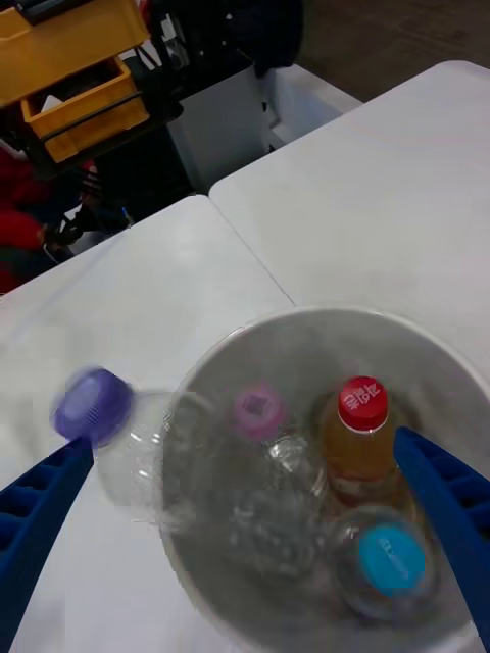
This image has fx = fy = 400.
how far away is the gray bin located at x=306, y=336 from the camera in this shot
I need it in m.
About 0.307 metres
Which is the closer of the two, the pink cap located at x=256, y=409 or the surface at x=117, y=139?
The pink cap located at x=256, y=409
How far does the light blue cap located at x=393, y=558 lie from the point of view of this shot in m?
About 0.203 metres
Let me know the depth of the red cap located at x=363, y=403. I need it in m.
About 0.254 metres
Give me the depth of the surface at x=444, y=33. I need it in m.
About 2.686 metres
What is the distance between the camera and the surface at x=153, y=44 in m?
About 1.140 metres
